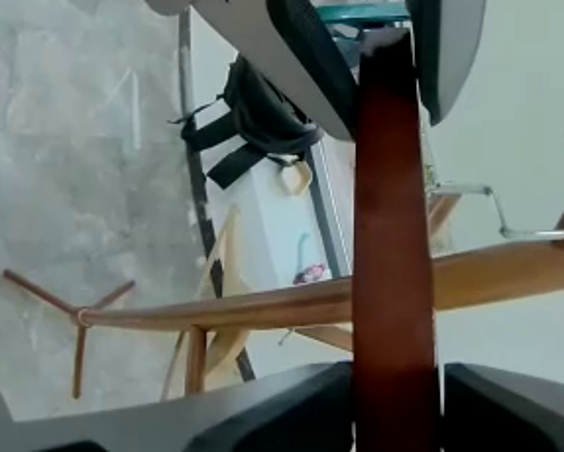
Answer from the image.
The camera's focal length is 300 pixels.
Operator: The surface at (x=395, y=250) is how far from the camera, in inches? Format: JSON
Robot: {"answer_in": 4.4}
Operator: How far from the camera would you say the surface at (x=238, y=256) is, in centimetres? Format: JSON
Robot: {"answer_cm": 41.5}
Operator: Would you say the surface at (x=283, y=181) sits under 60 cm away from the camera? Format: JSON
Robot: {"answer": false}
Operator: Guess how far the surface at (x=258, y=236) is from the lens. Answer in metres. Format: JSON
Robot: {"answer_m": 1.061}
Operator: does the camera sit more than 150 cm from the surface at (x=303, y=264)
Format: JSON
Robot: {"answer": false}
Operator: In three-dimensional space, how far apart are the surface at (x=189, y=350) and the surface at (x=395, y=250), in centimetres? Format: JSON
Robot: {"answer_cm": 25.4}
